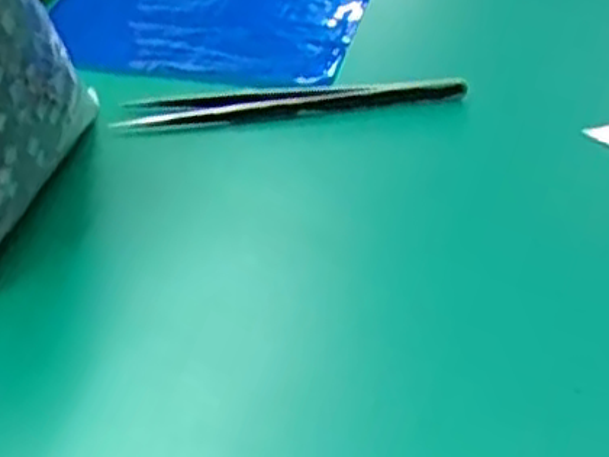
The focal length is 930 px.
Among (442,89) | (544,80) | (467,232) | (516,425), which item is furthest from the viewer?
(544,80)

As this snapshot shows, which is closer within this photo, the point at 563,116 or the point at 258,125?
the point at 258,125

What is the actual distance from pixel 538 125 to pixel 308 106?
488mm

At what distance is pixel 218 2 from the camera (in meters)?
0.426

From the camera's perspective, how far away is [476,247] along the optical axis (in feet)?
1.436

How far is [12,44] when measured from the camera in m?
0.278

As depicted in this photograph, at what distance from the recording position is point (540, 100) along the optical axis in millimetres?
786

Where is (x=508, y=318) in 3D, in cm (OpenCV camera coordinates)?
(10.1, 4.5, 46.8)

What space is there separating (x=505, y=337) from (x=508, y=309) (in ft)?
0.053

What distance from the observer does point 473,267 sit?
0.447 metres

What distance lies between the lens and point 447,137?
0.376 m

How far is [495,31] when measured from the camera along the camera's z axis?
2.734ft

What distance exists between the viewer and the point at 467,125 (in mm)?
371

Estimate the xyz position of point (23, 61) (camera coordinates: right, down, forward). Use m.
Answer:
(-0.087, -0.052, 0.286)

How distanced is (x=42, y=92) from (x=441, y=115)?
153 mm

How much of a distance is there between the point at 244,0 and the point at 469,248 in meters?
0.154

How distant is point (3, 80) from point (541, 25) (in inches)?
21.41

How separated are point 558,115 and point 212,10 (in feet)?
1.422

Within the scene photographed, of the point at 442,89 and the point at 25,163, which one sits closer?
the point at 25,163

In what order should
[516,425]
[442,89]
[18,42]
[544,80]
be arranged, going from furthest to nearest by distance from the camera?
[544,80] > [516,425] > [442,89] > [18,42]

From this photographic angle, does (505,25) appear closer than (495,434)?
No

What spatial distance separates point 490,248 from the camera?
1.455 ft

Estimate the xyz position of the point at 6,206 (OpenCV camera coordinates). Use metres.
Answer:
(-0.095, -0.007, 0.292)
